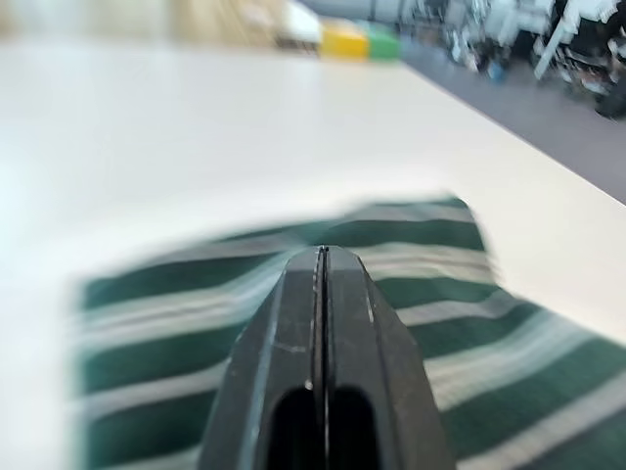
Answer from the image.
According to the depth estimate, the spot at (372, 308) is 6 centimeters from the camera.
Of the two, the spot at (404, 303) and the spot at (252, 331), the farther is the spot at (404, 303).
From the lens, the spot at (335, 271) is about 7 centimeters away.
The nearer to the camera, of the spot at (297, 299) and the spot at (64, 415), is the spot at (297, 299).
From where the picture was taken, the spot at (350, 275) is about 7 centimeters away.
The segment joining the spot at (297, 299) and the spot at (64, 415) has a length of 9 centimeters.
